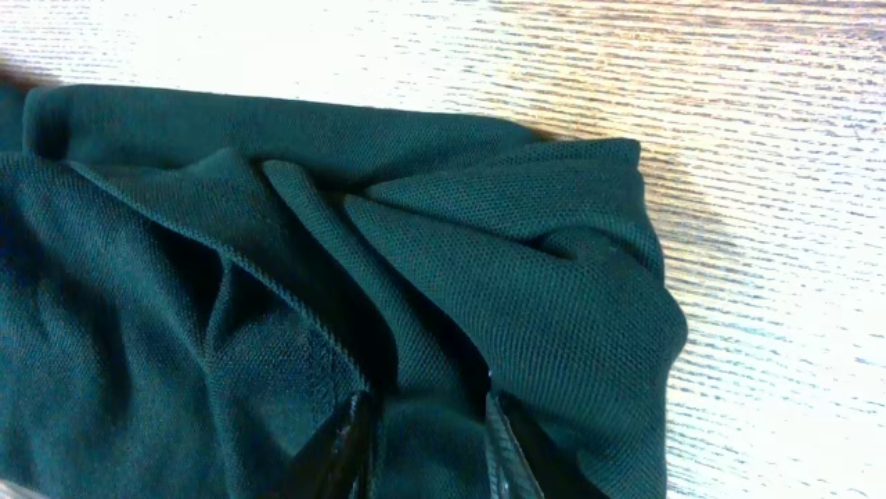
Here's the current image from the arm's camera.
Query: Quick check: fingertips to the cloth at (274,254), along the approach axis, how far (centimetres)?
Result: 2.2 cm in the pointing direction.
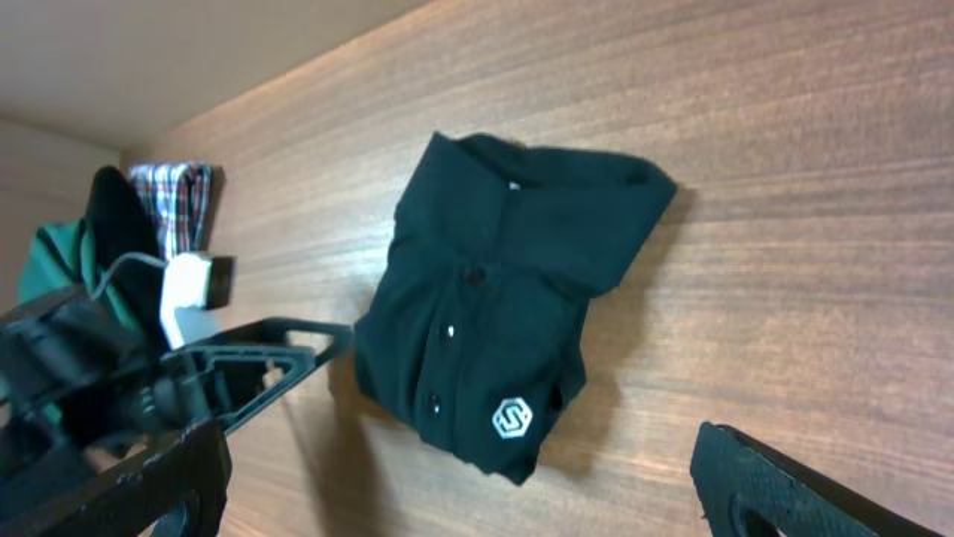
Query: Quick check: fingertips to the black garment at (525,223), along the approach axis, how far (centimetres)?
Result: 22.1 cm in the pointing direction.
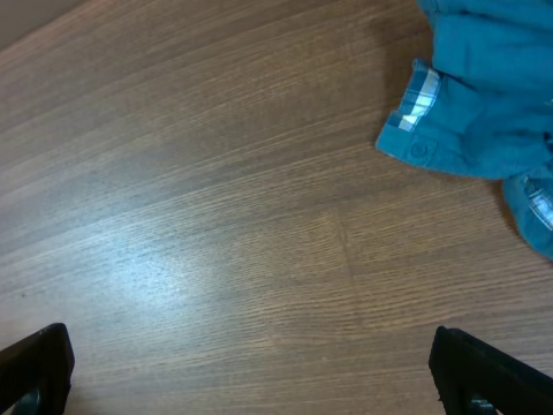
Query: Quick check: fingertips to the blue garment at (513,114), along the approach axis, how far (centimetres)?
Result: 17.5 cm in the pointing direction.
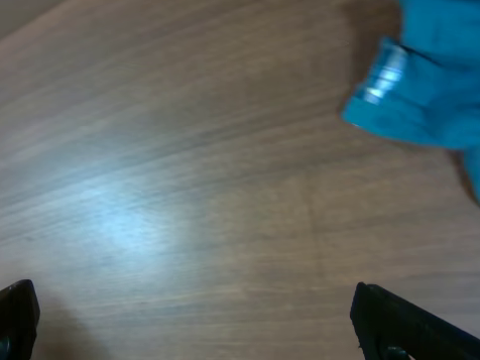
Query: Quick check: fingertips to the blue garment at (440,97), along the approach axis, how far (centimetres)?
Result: 17.3 cm in the pointing direction.
